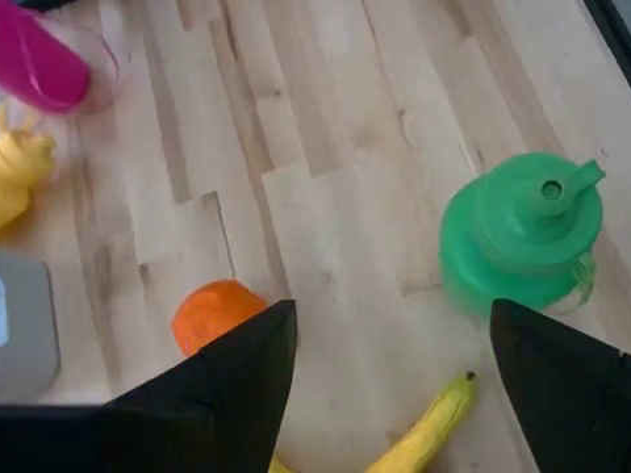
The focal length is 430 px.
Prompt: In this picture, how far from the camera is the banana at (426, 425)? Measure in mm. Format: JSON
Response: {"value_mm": 279}

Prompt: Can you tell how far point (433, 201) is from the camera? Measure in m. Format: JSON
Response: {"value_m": 0.343}

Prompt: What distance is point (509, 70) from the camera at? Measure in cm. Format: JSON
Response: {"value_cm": 35.1}

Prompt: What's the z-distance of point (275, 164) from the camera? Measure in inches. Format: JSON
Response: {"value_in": 15.3}

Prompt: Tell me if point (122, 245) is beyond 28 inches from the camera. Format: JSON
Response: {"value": false}

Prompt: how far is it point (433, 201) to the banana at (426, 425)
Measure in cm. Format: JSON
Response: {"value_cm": 17.0}

